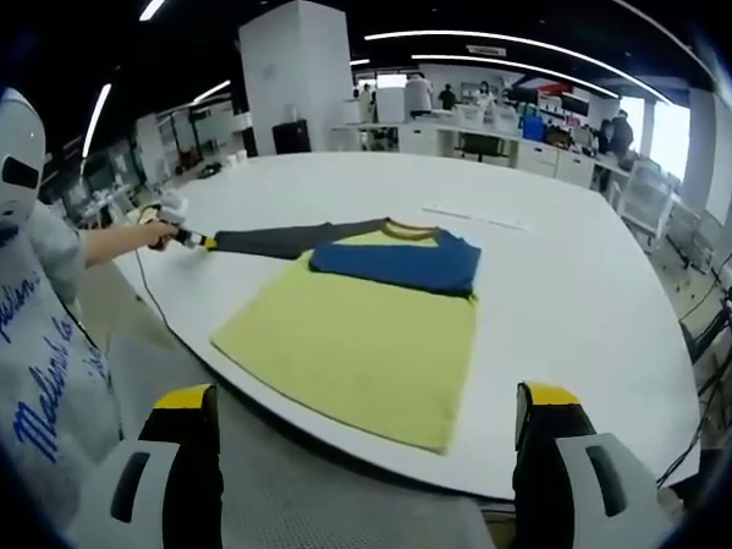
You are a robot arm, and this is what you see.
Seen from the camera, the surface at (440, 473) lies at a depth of 0.20 m.
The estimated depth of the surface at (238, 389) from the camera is 0.30 m.
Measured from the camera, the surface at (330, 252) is 0.51 m away.
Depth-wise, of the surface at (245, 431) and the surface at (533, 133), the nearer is the surface at (245, 431).
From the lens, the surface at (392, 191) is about 0.76 m away.
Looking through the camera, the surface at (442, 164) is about 0.98 m away.
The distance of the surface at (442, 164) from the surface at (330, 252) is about 0.74 m.
